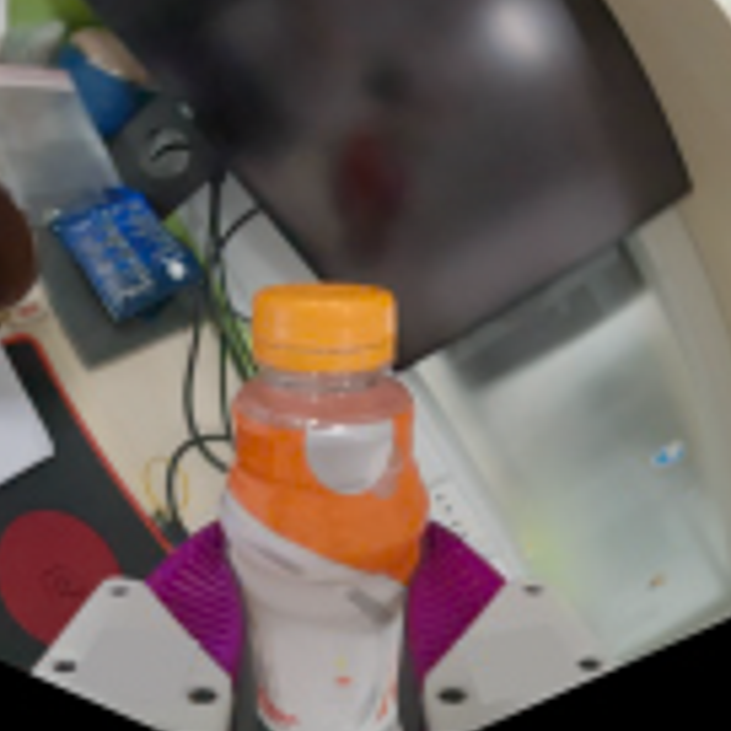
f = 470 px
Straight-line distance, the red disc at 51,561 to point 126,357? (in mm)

188 mm

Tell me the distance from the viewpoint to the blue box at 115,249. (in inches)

13.1 in

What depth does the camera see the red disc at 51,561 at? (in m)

0.206 m

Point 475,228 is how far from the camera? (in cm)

34.0 cm

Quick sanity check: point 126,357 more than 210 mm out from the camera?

yes

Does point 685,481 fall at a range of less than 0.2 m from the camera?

no

